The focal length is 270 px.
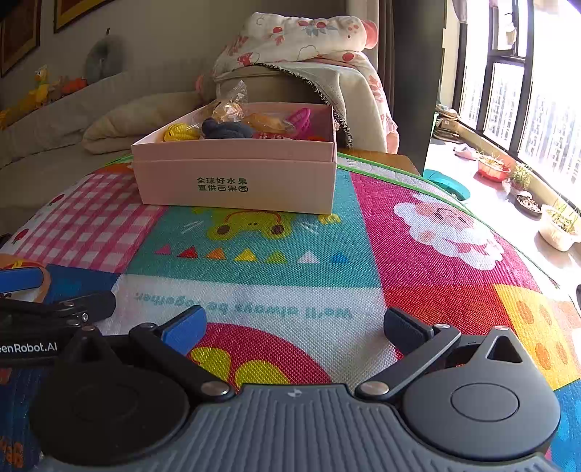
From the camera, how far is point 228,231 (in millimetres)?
220

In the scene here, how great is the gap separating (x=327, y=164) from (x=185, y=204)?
0.141 meters

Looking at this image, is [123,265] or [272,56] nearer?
[123,265]

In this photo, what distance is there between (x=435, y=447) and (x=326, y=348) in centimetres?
10.3

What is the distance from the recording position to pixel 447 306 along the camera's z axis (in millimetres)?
154

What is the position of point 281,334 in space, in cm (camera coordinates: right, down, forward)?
(-0.7, 4.9, 14.4)

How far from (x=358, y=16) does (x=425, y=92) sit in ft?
1.300

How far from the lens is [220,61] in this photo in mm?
438

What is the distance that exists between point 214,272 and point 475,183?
209.6 cm

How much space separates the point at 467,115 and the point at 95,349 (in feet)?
12.036

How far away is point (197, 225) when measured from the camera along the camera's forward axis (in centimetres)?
22.6

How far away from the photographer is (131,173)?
0.330 m

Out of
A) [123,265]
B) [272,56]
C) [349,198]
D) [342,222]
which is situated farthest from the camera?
[272,56]

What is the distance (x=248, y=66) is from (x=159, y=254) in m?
0.381

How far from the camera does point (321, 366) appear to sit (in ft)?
0.418

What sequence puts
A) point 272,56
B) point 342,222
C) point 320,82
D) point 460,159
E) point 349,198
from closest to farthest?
1. point 342,222
2. point 349,198
3. point 320,82
4. point 272,56
5. point 460,159

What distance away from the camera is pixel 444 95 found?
2719 millimetres

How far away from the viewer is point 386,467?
0.032 meters

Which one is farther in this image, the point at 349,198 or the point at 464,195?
the point at 464,195

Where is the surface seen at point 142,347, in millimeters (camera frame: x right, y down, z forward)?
(-48, 32, 71)

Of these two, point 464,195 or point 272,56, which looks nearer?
point 272,56

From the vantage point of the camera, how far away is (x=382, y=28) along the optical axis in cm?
55.3

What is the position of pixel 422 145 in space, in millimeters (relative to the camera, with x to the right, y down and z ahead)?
(496, -386, 915)
